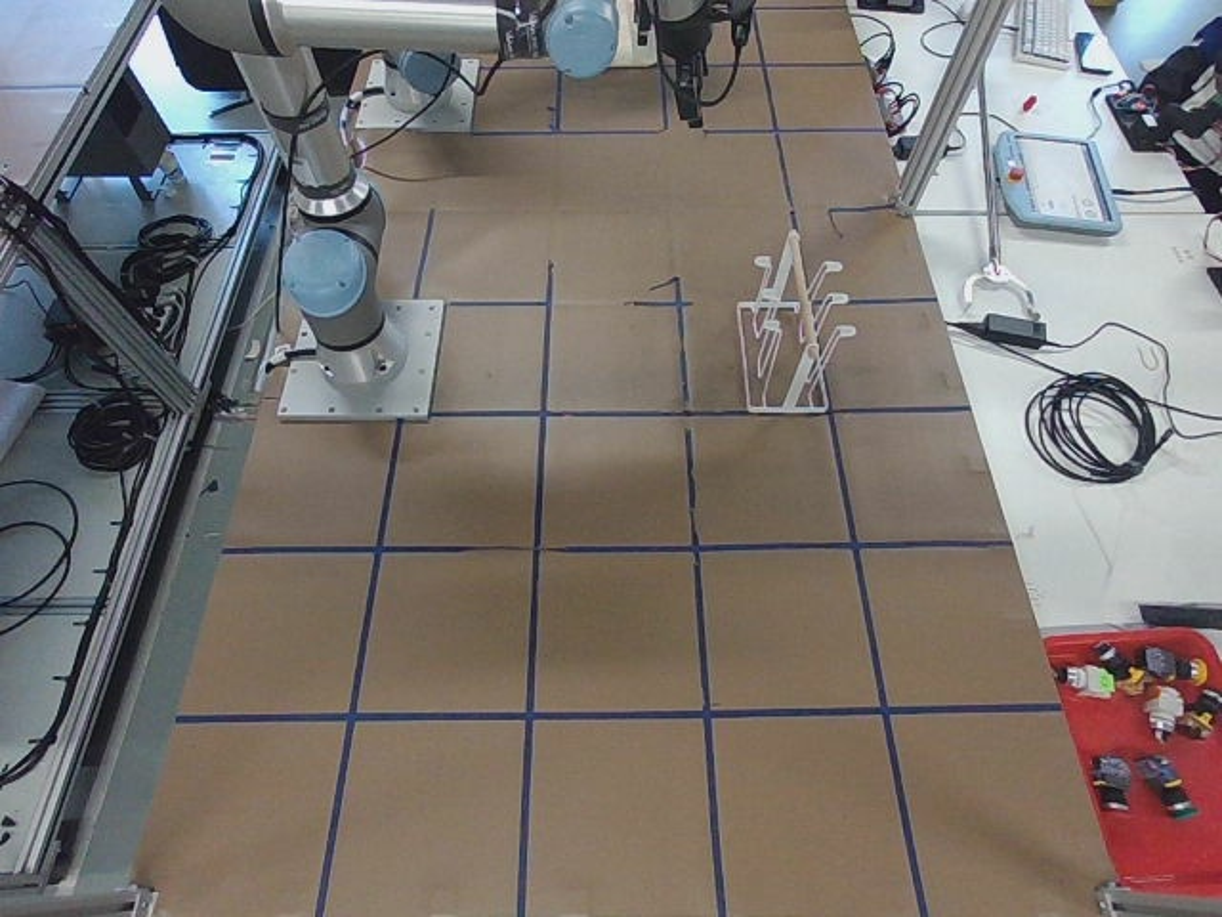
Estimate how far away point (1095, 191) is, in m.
1.491
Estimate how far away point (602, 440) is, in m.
1.156
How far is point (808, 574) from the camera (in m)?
1.038
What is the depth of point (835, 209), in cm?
141.2
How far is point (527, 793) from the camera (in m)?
0.901
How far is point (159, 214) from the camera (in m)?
2.345
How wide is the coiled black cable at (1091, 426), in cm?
21.1
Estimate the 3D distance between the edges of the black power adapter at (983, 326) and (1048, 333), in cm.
11.6
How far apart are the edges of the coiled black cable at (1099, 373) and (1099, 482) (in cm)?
22.0
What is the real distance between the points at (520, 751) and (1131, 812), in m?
0.806
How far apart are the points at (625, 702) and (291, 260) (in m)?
0.791
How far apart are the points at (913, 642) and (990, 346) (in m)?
0.654
